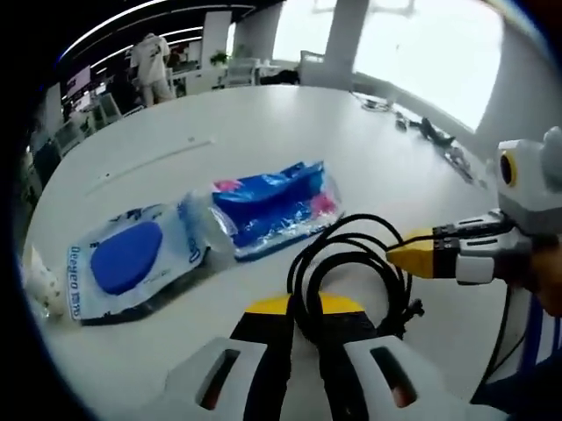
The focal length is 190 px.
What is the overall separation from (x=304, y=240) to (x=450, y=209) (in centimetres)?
31.7

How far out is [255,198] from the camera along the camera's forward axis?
7.15 inches

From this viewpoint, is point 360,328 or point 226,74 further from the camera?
point 226,74

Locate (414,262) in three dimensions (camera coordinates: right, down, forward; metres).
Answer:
(0.090, 0.037, 0.124)

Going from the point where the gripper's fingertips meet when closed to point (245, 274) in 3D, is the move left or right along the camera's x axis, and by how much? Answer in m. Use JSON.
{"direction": "left", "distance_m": 0.046}

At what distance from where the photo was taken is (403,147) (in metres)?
0.447

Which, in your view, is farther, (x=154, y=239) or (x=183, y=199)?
(x=183, y=199)

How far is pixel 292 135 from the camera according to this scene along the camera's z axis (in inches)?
14.15

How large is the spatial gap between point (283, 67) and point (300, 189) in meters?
3.567

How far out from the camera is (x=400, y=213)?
24.6 cm

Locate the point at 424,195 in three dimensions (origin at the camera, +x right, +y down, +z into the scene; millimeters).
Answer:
(238, -40, 297)

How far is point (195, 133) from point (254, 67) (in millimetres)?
2952

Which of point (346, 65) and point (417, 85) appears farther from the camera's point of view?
point (417, 85)

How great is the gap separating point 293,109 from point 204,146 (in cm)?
32.6

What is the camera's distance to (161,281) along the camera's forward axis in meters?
0.120

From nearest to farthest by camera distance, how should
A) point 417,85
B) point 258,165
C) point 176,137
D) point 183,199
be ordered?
point 183,199
point 258,165
point 176,137
point 417,85

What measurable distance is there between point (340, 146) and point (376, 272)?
0.268 metres

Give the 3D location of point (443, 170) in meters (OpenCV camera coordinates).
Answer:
(0.423, -0.134, 0.418)

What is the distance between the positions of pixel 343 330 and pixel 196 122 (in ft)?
1.639

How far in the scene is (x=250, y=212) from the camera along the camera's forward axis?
0.182 m

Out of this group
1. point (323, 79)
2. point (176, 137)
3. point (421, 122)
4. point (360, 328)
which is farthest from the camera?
point (323, 79)

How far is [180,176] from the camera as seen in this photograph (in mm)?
231

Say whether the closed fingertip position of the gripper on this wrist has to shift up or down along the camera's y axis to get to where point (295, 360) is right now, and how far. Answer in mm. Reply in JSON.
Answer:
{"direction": "down", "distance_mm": 60}

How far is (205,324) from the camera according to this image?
0.389 ft

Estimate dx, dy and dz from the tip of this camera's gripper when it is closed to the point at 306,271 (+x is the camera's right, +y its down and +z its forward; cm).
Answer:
(0.9, 0.0, 4.1)

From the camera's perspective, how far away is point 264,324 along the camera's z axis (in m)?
0.073

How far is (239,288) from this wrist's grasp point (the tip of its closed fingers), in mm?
55
